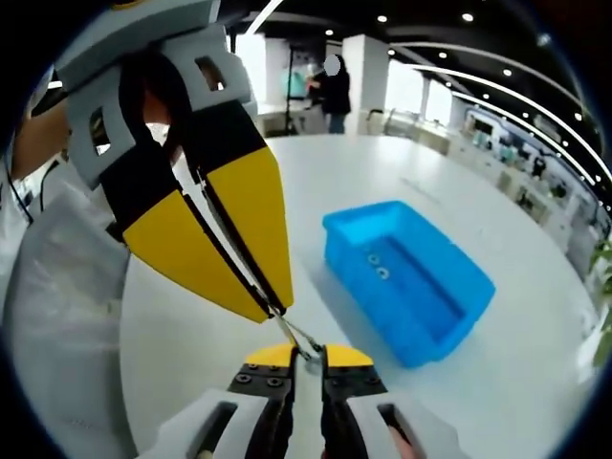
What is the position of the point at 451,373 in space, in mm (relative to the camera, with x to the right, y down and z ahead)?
(144, 128, 134)

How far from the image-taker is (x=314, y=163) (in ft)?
1.594

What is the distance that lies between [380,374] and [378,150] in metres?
0.682

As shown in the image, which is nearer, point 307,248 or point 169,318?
point 169,318

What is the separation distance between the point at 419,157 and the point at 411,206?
1.500 feet

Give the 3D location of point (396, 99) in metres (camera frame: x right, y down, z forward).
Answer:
(1.775, -2.904, 3.018)

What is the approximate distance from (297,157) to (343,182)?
18.2 cm

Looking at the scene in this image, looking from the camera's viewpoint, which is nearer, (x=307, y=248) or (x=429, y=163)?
(x=307, y=248)

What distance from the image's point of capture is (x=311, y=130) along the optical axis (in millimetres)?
2094

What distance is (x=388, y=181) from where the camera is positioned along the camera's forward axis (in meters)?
0.434

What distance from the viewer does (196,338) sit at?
16.0cm

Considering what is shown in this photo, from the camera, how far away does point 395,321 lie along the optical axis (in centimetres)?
15.4

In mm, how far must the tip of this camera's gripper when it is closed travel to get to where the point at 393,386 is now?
94

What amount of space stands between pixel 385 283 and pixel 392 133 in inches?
109.90

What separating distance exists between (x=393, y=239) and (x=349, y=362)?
0.220 meters

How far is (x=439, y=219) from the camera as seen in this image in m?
0.330

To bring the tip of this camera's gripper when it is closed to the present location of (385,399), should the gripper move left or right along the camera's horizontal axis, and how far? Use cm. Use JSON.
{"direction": "right", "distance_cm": 2.4}

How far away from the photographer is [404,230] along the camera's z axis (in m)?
0.253

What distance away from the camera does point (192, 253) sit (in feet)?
0.167

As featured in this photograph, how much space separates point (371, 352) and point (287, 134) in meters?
2.060

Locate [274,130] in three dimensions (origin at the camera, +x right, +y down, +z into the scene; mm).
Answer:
(-384, -1357, 2118)

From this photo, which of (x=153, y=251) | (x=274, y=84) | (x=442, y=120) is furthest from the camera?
(x=442, y=120)

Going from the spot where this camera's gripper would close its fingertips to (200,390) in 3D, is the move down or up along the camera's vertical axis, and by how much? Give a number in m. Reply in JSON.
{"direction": "down", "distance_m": 0.063}

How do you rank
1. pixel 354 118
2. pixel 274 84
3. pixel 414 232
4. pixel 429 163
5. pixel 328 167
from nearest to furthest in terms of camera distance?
pixel 414 232 < pixel 328 167 < pixel 429 163 < pixel 274 84 < pixel 354 118

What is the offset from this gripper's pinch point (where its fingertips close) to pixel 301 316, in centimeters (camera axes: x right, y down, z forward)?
(-1.0, 0.7, 6.3)

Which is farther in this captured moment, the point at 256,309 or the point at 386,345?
the point at 386,345

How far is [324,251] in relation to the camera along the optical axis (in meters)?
0.256
